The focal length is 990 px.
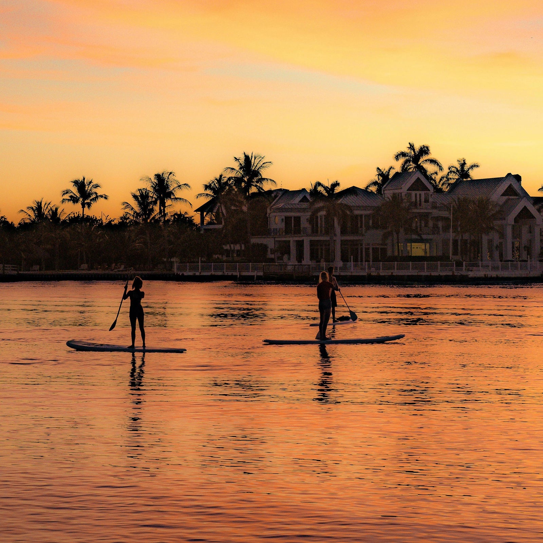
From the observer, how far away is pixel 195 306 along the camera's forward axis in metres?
53.6

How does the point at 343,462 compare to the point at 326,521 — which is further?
the point at 343,462

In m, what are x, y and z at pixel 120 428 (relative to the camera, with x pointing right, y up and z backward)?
(-1.99, -2.08, -13.04)

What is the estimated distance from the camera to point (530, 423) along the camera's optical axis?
13.6 meters

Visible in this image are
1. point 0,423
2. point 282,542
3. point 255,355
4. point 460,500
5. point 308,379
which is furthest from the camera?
point 255,355

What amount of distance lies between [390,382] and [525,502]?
9680 millimetres

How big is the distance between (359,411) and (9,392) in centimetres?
622

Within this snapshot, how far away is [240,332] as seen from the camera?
1332 inches

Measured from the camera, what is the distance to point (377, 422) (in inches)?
539

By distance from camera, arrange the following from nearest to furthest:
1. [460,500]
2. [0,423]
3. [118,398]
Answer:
1. [460,500]
2. [0,423]
3. [118,398]

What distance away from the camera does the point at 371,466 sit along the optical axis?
10.7 m

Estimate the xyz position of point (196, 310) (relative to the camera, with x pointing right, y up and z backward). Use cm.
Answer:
(-372, -194, -4881)

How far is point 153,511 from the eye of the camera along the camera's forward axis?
339 inches

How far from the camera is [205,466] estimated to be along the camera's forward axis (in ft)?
34.8

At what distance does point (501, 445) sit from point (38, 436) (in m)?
5.71

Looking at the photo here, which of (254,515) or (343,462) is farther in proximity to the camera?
(343,462)

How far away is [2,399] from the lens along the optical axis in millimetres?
15938

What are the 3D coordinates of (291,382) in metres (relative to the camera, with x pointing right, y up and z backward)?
(0.37, -2.09, -18.47)

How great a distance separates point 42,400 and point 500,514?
30.3 ft

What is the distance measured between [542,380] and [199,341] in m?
13.1

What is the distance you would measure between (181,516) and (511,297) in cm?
6065

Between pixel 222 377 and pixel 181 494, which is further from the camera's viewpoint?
pixel 222 377

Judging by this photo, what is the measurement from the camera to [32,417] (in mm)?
13930
